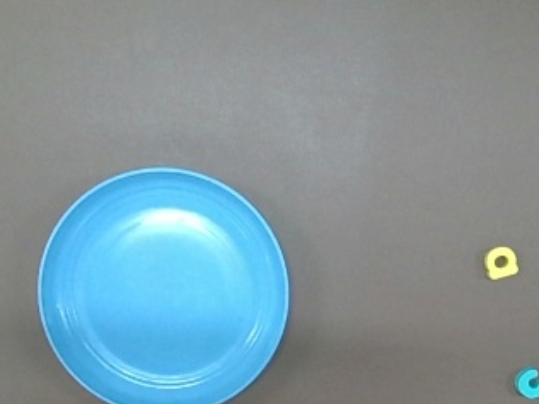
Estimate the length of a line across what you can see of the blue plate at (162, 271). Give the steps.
Physical span ≈ 19.7 cm
Edges: (40, 292), (289, 292)
Apparent span = 289 − 40 = 249 px
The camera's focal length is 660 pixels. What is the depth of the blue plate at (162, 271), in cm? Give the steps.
Depth = focal length × physical span / apparent span = 660 × 19.7 / 249 = 52.2 cm
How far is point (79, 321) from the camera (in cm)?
53.6
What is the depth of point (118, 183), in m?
0.513
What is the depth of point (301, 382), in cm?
55.6
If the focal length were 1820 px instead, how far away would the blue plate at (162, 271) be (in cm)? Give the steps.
Depth = focal length × physical span / apparent span = 1820 × 19.7 / 249 = 144.0 cm
